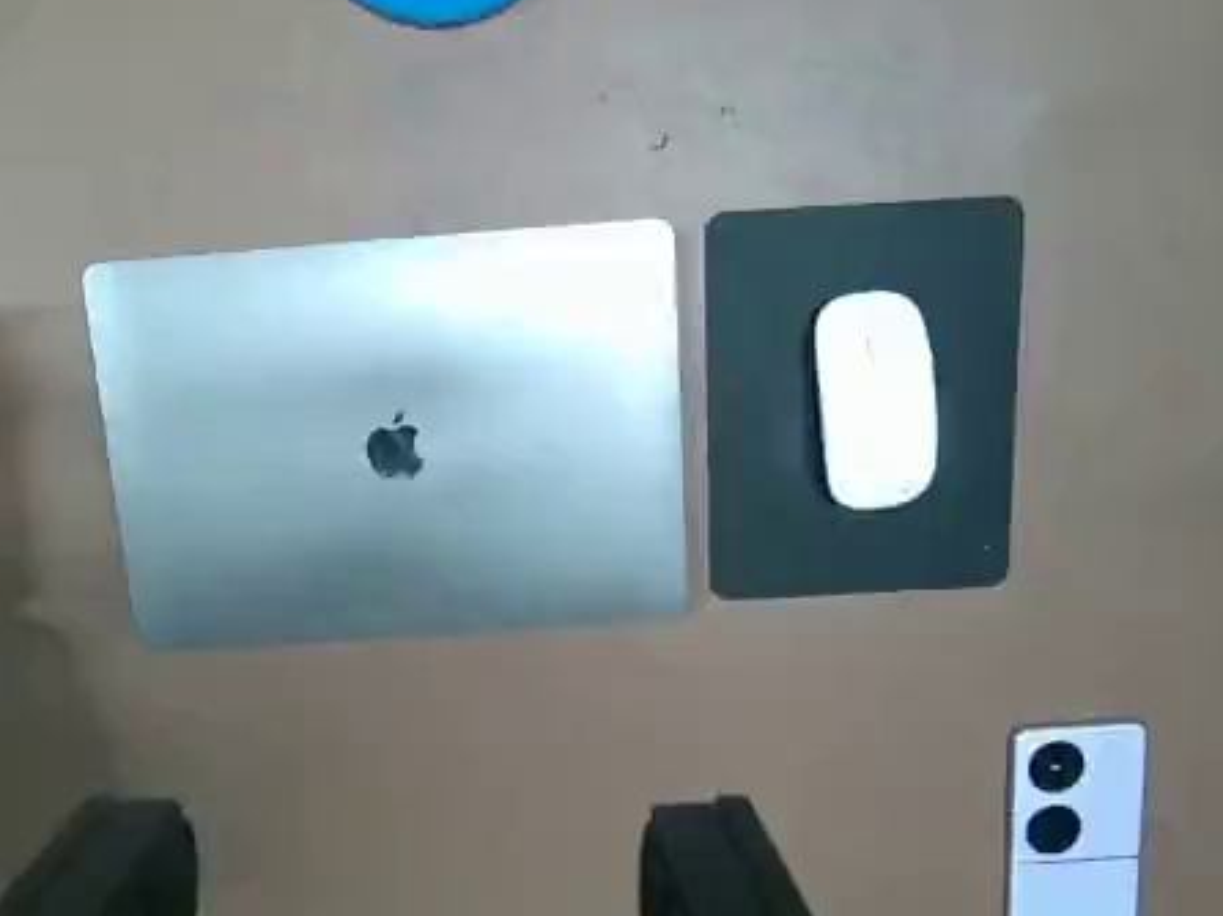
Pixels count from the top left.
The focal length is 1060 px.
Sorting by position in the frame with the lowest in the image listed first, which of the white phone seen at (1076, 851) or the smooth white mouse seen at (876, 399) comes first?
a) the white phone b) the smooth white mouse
a
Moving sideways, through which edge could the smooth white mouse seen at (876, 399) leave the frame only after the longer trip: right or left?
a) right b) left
b
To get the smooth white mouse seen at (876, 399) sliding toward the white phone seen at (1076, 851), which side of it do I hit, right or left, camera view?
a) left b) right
a
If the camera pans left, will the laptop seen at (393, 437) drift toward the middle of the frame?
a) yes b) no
a
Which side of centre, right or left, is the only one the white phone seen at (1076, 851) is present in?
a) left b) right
b
